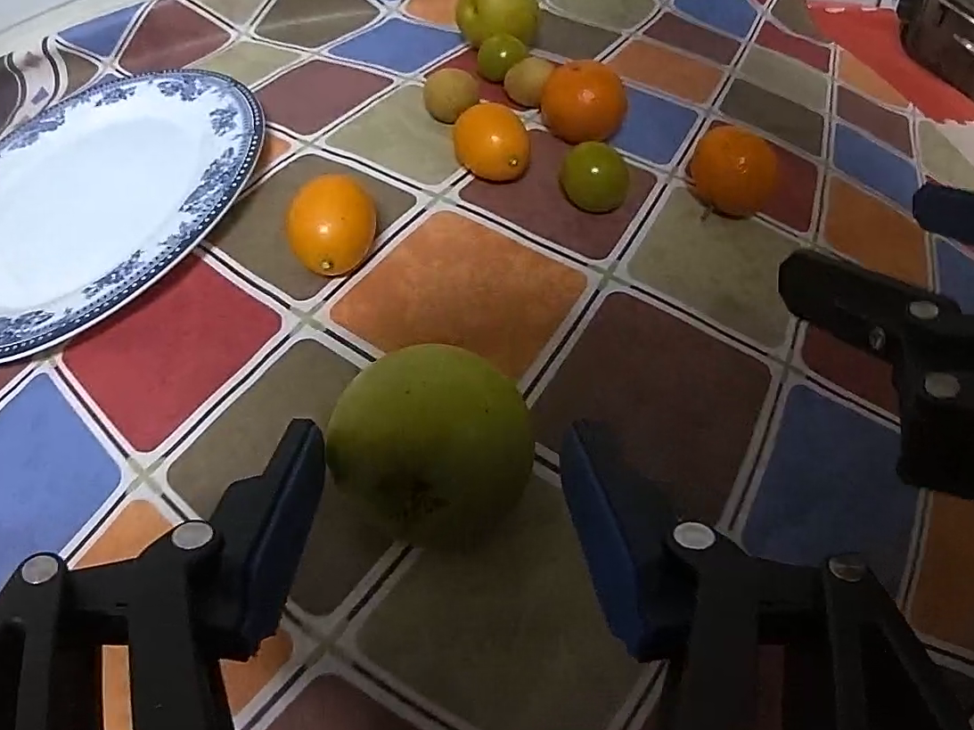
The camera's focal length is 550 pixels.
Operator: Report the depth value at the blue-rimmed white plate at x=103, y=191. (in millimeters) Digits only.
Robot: 236
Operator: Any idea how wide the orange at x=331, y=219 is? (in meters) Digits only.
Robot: 0.033
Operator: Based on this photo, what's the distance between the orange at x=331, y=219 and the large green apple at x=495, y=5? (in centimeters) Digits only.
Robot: 18.5
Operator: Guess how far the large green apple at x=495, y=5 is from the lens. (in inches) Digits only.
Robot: 11.1
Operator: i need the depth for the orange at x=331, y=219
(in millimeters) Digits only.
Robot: 181
